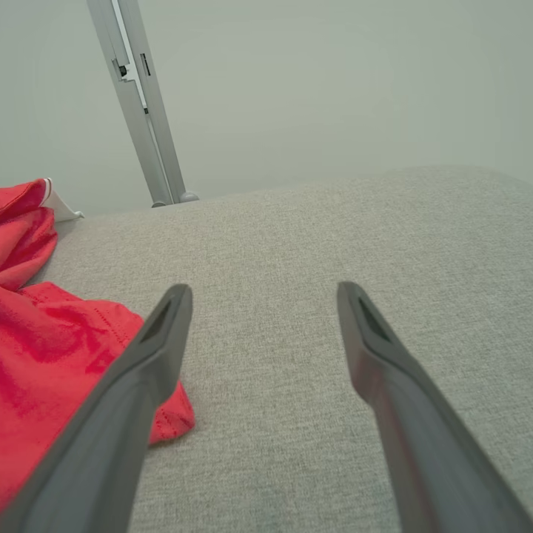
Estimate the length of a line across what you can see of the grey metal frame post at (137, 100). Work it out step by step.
True span ≈ 7.3 cm
Edges: (121, 106), (160, 94)
Apparent span = sqrt((160 - 121)^2 + (106 - 94)^2) = 41 px
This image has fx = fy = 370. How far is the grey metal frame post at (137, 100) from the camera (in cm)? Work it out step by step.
Depth = focal length * true span / apparent span = 370 * 7.3 / 41 = 65.9 cm
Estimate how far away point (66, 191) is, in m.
0.723
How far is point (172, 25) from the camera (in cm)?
59.4
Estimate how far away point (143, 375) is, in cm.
7.7
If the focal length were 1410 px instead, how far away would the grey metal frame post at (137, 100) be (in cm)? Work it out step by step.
Depth = focal length * true span / apparent span = 1410 * 7.3 / 41 = 251.0 cm
